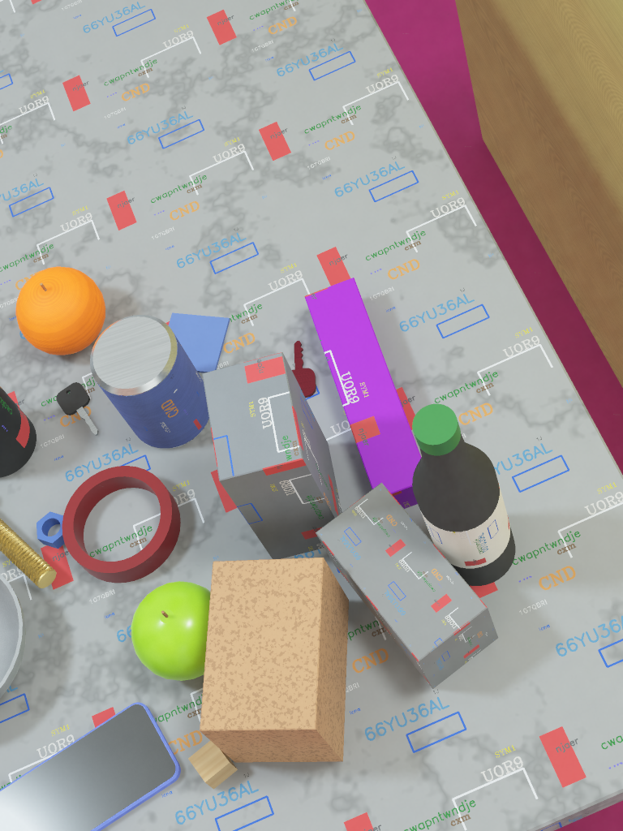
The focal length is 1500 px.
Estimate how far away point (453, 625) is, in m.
1.084
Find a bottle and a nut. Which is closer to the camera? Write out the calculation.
Bottle: at (461, 499), depth ≈ 103.6 cm
Nut: at (45, 529), depth ≈ 126.9 cm
Depths: 103.6 < 126.9
Closer to the camera: bottle
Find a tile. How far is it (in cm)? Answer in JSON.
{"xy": [200, 338], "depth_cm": 132.5}
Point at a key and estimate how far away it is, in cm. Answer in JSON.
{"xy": [75, 402], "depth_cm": 132.3}
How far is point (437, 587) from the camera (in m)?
1.100
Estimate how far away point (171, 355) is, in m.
1.197
